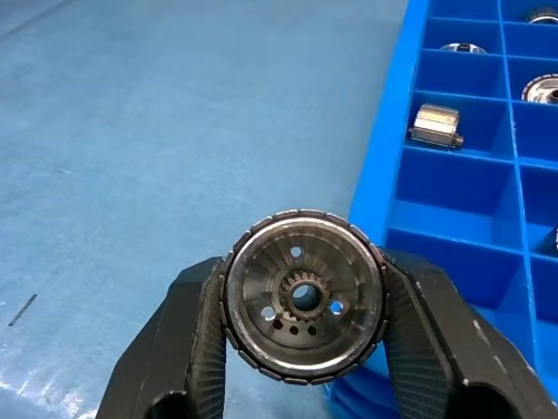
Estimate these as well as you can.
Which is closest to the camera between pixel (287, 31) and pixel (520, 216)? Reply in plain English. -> Pixel (520, 216), I think.
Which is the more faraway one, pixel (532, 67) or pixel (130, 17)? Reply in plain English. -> Pixel (130, 17) is further.
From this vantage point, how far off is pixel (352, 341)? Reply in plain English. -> Estimated at 0.089 m.
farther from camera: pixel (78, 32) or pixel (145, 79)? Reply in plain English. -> Pixel (78, 32) is the farther one.
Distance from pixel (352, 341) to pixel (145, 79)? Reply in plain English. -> Straight line: 0.308 m.
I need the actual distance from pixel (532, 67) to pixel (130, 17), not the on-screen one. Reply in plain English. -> It's about 0.367 m.
